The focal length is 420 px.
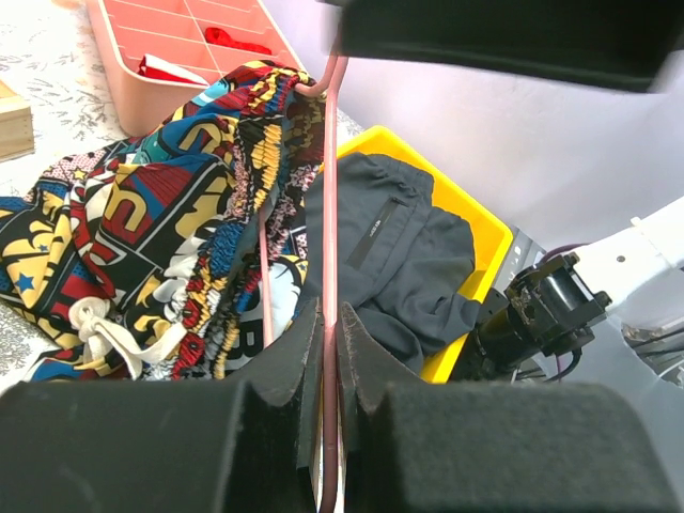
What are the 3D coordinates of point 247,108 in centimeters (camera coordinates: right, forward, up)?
(-4.8, 23.4, 8.5)

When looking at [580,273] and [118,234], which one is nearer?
[118,234]

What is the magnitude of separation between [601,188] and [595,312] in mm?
336

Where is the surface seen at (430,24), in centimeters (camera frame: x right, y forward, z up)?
(2.4, 10.1, 5.8)

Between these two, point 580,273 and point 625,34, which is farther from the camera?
point 580,273

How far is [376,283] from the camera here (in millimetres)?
423

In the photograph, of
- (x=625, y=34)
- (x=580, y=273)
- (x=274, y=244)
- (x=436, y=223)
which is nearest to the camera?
(x=625, y=34)

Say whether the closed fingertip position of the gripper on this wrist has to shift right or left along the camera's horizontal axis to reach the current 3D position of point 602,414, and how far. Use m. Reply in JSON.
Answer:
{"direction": "right", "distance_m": 0.022}

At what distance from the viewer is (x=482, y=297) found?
46.2cm

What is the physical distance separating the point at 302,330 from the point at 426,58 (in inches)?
3.04

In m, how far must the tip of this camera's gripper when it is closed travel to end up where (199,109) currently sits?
0.167

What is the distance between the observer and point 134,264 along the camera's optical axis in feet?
0.953

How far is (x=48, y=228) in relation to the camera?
32.8 cm

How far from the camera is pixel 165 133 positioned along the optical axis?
254mm

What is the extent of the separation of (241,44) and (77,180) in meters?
0.305

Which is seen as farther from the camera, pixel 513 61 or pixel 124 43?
pixel 124 43

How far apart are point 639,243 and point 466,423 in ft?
1.402

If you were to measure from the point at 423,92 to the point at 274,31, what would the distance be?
0.251 meters

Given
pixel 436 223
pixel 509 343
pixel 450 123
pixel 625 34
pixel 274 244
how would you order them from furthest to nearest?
pixel 450 123
pixel 436 223
pixel 509 343
pixel 274 244
pixel 625 34

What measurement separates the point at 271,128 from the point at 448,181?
0.410 m

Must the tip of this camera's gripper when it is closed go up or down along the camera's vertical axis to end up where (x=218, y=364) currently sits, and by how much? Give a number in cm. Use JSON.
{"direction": "down", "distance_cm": 4.9}

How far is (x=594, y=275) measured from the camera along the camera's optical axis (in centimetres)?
38.1

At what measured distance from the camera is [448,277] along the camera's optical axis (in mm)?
506

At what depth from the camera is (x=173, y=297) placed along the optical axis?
275 mm

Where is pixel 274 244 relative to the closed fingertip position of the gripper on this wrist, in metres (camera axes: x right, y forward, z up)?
(-0.038, 0.127, 0.029)

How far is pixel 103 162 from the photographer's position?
0.416 metres

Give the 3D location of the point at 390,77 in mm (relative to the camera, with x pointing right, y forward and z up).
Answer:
(94, 689, 302)
